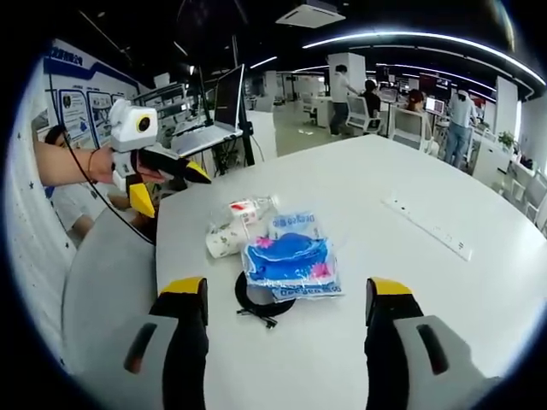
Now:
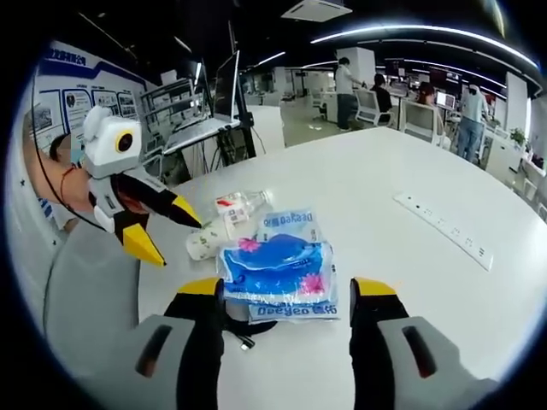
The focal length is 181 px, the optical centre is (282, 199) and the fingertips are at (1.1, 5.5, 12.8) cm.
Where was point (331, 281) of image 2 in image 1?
[335, 268]
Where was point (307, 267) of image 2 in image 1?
[315, 257]
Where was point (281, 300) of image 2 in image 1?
[298, 283]
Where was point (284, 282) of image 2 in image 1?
[299, 269]
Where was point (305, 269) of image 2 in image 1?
[314, 258]
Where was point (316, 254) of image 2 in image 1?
[322, 246]
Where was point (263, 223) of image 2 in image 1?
[272, 224]
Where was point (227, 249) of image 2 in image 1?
[251, 245]
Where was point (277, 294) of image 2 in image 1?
[294, 279]
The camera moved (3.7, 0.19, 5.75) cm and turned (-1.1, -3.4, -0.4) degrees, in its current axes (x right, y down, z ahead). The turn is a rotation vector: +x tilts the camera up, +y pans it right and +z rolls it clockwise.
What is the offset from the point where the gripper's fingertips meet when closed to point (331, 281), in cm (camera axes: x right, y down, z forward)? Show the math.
Same point in image 1: (335, 268)
Lens distortion: small
Without the rotation = (335, 268) rotated by (1.1, 3.4, 0.4) degrees = (346, 266)
Disparity in x = 346 - 331 = 15 px
Pixels from centre = 346 - 282 = 64 px
Depth = (focal length · move right - pixels from centre · move ahead) / disparity = (181 · 3.7 - 64 · 5.75) / 15 = (669.7 - 368) / 15 = 301.7 / 15 = 20.1 cm
Right of the camera ≈ 6.0 cm
Down from the camera ≈ 10.1 cm
From the fingertips = (right, down, depth) - fingertips = (6.0, 10.1, 20.1) - (1.1, 5.5, 12.8) = (4.9, 4.6, 7.3) cm
Between the fingers? no
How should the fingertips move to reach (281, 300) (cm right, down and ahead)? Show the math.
Same point in image 1: (298, 283)
Lens distortion: noticeable, but triangulation still works here
Without the rotation = (298, 283) rotated by (1.1, 3.4, 0.4) degrees = (308, 280)
Disparity in x = 308 - 281 = 27 px
Pixels from centre = 308 - 282 = 26 px
Depth = (focal length · move right - pixels from centre · move ahead) / disparity = (181 · 3.7 - 26 · 5.75) / 27 = (669.7 - 149.5) / 27 = 520.2 / 27 = 19.3 cm
Right of the camera ≈ -0.1 cm
Down from the camera ≈ 12.2 cm
From the fingertips = (right, down, depth) - fingertips = (-0.1, 12.2, 19.3) - (1.1, 5.5, 12.8) = (-1.2, 6.7, 6.5) cm
Between the fingers? no
